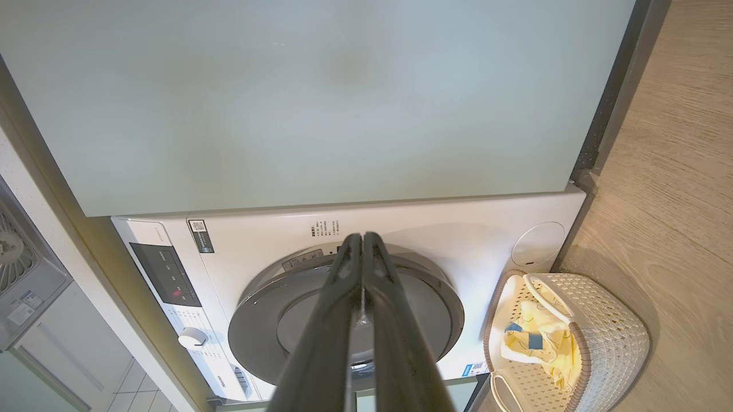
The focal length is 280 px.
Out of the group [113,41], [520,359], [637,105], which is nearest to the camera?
[113,41]

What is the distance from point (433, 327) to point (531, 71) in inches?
19.02

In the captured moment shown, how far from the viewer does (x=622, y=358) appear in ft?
1.25

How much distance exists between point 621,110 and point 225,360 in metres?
0.90

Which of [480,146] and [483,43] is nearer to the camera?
[483,43]

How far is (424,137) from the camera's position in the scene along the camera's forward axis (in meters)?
0.40

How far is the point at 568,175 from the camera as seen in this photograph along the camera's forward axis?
1.519 feet

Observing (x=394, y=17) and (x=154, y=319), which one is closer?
(x=394, y=17)

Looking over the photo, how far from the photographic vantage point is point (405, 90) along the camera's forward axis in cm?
36.2

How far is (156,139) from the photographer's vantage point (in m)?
0.35

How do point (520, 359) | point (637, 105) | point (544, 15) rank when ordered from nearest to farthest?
point (544, 15), point (637, 105), point (520, 359)

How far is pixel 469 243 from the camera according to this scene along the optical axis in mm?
506

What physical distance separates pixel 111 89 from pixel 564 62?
22.52 inches

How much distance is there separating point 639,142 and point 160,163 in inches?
27.75

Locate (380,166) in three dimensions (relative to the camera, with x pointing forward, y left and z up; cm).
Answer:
(41.0, -2.4, 5.7)

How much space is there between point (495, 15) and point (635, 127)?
30.8 centimetres

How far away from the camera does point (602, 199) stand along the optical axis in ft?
1.60

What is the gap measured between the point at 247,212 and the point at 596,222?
0.61 metres

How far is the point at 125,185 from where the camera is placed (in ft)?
1.22

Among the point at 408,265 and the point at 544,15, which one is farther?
the point at 408,265

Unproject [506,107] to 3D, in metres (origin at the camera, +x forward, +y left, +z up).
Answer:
(0.389, -0.200, 0.138)

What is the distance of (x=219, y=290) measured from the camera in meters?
0.49

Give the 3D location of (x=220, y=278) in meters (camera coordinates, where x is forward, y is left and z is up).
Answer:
(0.476, 0.244, -0.125)
